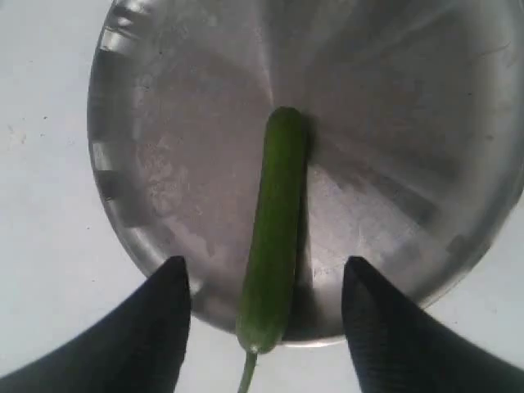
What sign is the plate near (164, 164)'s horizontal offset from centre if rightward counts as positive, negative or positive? negative
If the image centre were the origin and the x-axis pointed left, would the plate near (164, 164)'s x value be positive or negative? positive
